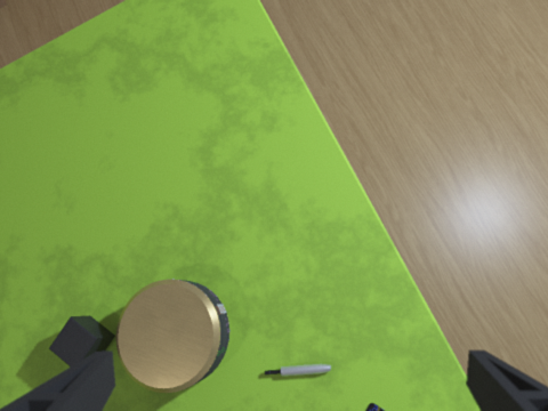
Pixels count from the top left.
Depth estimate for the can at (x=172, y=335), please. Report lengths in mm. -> about 349 mm
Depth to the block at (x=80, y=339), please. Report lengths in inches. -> about 14.5 in
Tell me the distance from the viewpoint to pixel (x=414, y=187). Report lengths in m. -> about 0.988 m
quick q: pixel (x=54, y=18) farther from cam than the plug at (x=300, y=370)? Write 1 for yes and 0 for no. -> 1
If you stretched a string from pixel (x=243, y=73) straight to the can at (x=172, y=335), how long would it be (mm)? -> about 238 mm
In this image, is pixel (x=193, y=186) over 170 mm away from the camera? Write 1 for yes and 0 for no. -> 1
